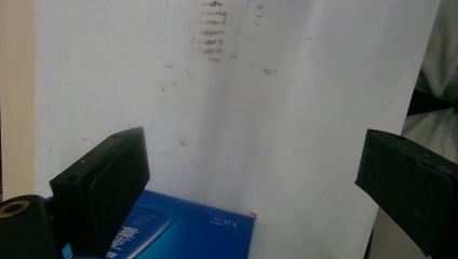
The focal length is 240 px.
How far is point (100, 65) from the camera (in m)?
0.324
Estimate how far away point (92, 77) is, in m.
0.330
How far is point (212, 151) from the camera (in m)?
0.311
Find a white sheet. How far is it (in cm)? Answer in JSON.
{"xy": [302, 108], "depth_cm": 28.1}
